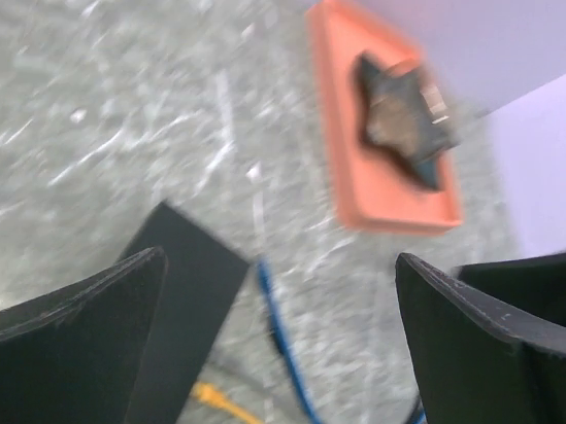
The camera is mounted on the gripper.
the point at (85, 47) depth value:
0.371 m
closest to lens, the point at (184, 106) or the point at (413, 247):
the point at (184, 106)
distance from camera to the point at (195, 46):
0.449 m
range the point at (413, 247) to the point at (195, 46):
0.388 m
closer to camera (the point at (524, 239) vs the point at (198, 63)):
the point at (198, 63)
